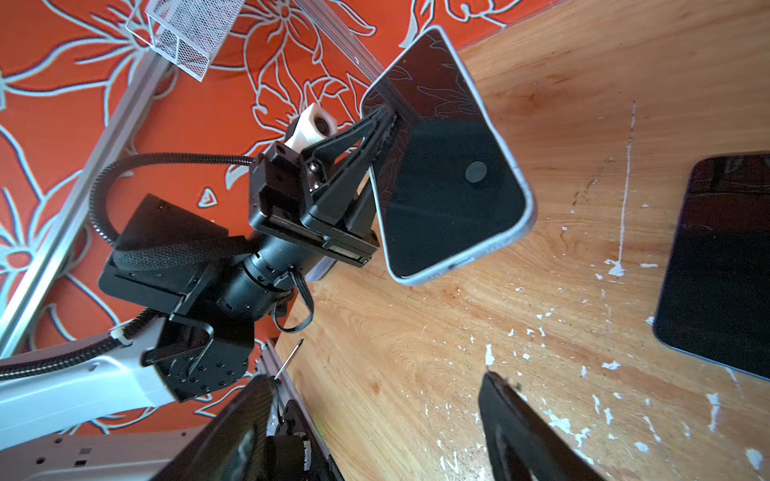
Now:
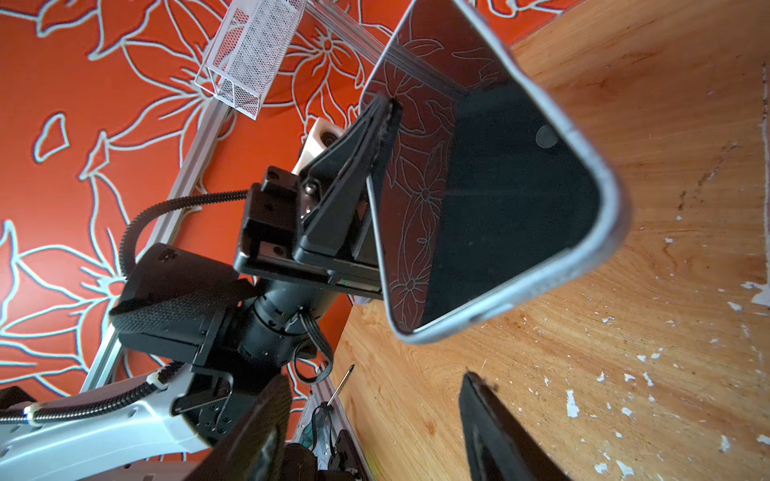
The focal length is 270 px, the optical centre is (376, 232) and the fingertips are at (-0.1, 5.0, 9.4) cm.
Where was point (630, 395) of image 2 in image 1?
[529, 344]
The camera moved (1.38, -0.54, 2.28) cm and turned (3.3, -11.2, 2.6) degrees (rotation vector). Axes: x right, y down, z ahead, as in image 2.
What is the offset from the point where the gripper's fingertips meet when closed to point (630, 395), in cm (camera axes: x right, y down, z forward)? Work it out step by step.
In image 1: (529, 344)
Lens distortion: small
Without the rotation = (529, 344) rotated by (-3.3, 11.2, -2.6) degrees = (621, 372)
Shift in y = 372 - 395 = -23 px
Pixels from centre = 372 - 232 = 140 px
Depth = (focal length * move down - pixels from centre * move ahead) / shift = (270 * (-0.54) - 140 * 2.28) / (-23) = (-145.8 - 319.2) / (-23) = -465 / (-23) = 20.2 cm
Right of the camera ≈ 19.1 cm
Down from the camera ≈ 11.4 cm
Offset = (right, down, depth) - fingertips = (19.1, 11.4, 20.2) - (-0.1, 5.0, 9.4) = (19.2, 6.4, 10.8) cm
Between the fingers? no
